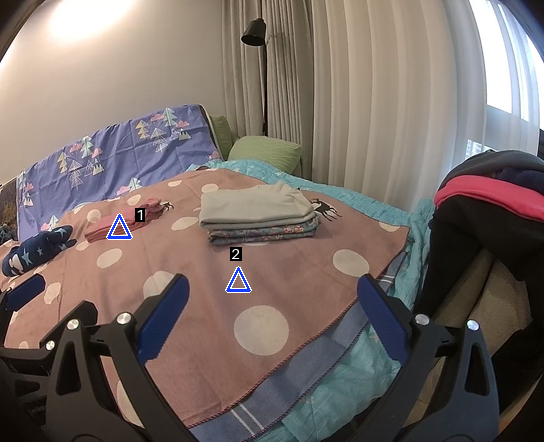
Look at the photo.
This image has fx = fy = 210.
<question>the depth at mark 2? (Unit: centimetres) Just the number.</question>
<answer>29.7</answer>
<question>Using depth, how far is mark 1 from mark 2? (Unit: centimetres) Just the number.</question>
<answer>38.9</answer>
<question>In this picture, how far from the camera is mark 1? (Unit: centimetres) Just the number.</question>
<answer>44.3</answer>
